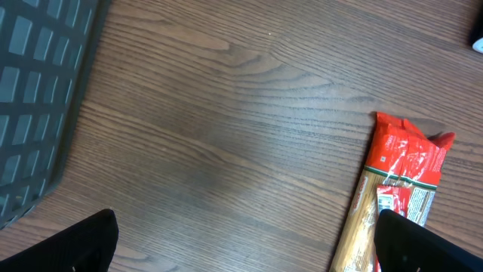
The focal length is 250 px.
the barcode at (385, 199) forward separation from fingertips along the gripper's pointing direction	14.1 centimeters
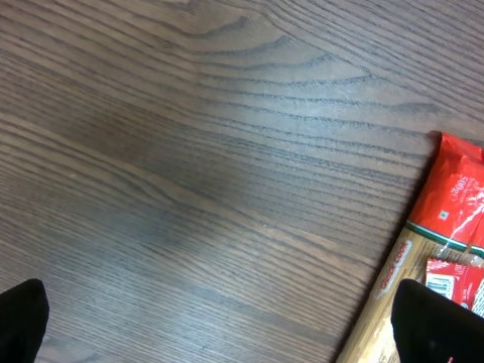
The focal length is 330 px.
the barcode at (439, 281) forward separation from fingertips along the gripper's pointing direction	9.2 centimeters
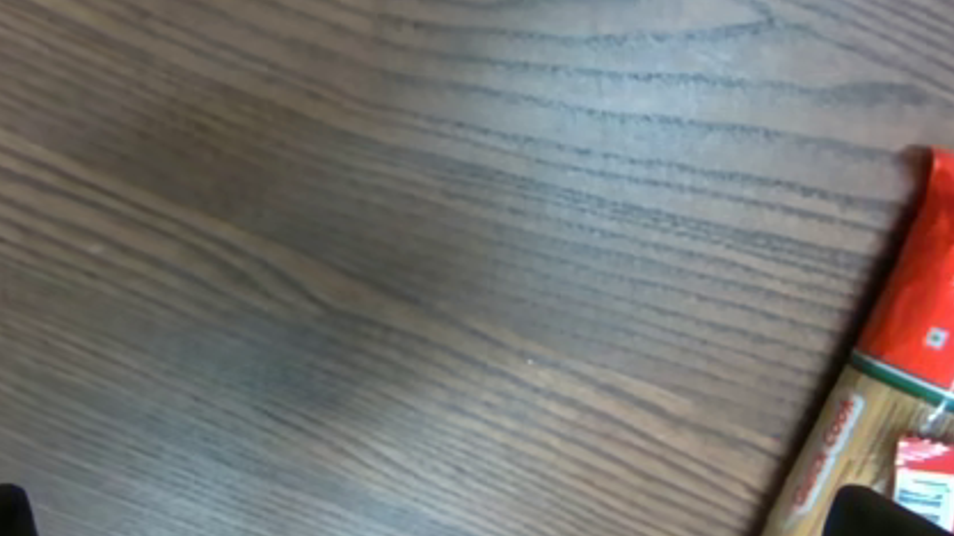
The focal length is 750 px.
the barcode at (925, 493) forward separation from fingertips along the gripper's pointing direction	9.3 centimeters
